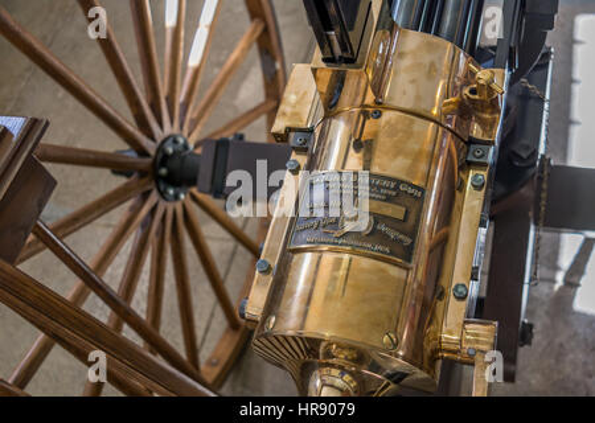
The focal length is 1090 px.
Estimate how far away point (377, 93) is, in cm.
133.9
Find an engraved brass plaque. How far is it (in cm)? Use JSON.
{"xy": [356, 226], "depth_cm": 126.4}
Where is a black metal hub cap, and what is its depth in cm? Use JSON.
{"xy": [175, 168], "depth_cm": 233.7}
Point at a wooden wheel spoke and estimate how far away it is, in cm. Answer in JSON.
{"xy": [82, 288], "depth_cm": 208.0}
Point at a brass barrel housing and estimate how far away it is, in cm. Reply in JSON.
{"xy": [407, 231], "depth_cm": 127.8}
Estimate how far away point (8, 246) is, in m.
1.30
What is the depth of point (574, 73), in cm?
236.8
